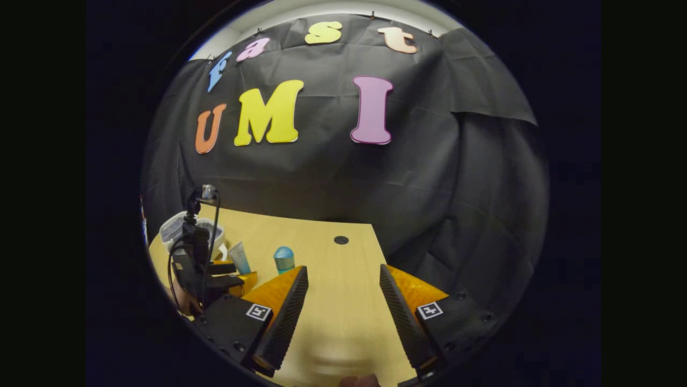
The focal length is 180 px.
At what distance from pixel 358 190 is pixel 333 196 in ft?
0.395

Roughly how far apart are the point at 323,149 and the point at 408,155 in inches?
14.94

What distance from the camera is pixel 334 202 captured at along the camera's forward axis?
814mm

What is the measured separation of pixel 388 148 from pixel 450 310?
766 mm

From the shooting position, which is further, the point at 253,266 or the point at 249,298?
the point at 253,266

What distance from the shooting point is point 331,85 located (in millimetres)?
608

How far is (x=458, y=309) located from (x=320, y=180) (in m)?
0.759

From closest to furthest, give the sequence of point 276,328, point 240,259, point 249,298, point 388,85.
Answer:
point 276,328
point 249,298
point 240,259
point 388,85

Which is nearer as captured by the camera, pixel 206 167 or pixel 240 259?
pixel 240 259

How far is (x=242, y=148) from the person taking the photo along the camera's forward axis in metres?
0.717

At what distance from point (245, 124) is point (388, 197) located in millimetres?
812

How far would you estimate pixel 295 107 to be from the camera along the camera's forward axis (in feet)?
2.133

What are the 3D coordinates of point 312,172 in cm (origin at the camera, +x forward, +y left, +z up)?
(76.3, 12.8, 18.9)

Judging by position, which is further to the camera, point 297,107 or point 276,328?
point 297,107

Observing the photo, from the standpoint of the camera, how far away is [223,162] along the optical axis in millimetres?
739

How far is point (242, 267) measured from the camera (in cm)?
37.1

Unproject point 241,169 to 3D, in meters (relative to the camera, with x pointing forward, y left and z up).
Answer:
(0.755, 0.496, 0.228)

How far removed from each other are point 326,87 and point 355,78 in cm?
14.3

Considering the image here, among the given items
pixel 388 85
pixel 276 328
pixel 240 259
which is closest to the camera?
pixel 276 328

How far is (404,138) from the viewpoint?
2.297 feet

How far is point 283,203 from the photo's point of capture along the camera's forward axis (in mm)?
821

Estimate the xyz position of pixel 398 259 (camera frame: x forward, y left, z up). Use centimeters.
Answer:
(93.8, -33.0, -32.3)

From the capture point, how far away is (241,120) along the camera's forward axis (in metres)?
0.662
